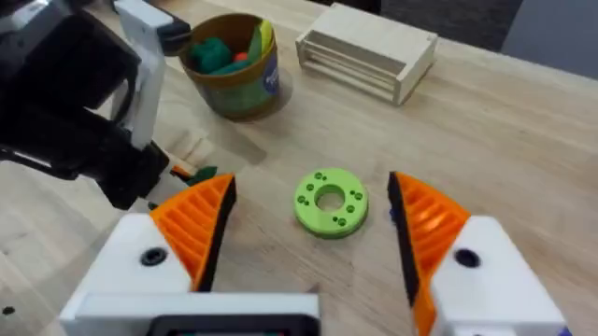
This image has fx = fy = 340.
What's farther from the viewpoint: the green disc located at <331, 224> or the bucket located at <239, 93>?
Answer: The bucket
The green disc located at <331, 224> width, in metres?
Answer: 0.087 m
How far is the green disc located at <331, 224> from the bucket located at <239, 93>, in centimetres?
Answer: 22.0 cm
